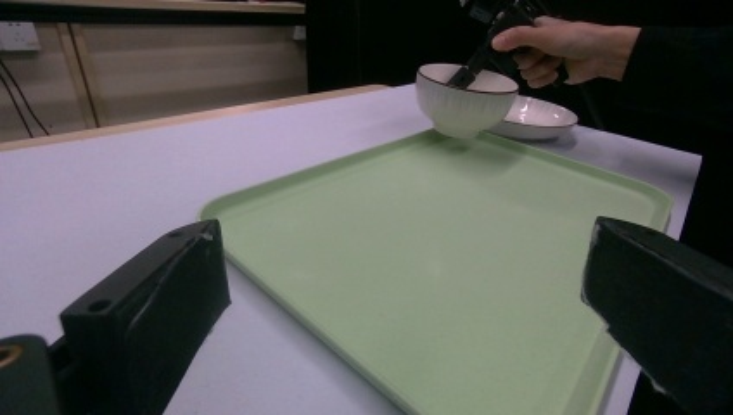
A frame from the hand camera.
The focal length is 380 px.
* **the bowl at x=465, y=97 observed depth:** 393 mm
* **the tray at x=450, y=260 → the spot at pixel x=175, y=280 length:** 221 mm
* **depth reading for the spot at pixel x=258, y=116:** 513 mm
